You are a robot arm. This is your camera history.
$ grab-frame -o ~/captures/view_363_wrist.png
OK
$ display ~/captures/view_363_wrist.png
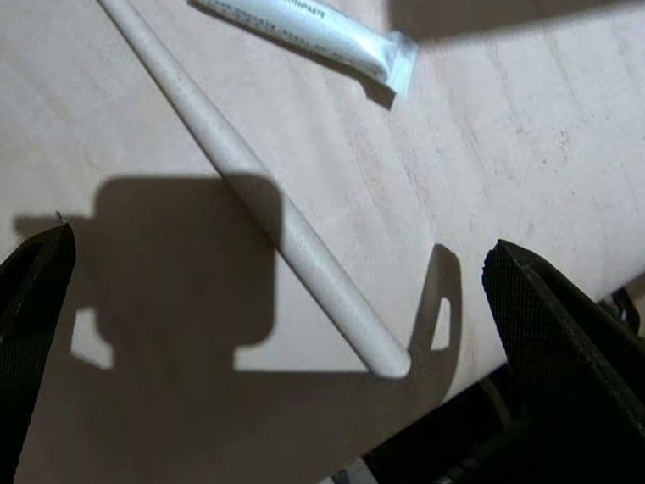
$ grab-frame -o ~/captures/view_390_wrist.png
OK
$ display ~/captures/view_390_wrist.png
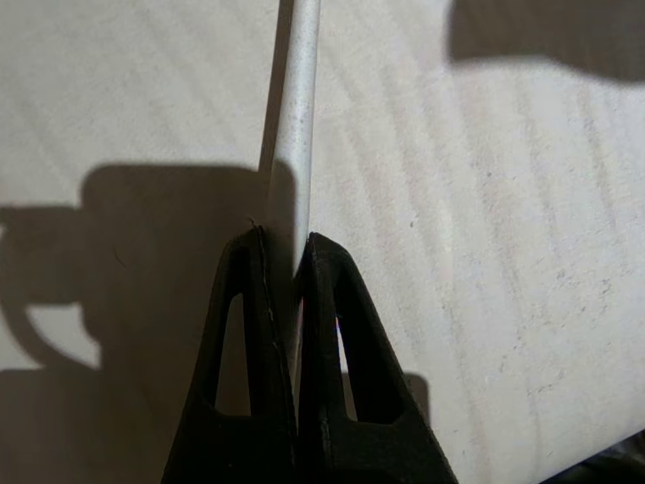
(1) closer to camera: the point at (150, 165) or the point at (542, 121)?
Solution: The point at (150, 165).
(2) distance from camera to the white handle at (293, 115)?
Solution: 0.14 metres.
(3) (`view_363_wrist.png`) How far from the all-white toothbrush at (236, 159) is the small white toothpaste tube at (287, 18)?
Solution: 0.04 metres.
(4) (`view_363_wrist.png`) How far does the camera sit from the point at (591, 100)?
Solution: 0.17 metres.
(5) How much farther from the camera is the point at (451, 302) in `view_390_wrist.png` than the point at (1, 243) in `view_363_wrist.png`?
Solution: 0.02 metres.
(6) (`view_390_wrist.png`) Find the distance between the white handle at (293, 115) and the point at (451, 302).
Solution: 0.06 metres.
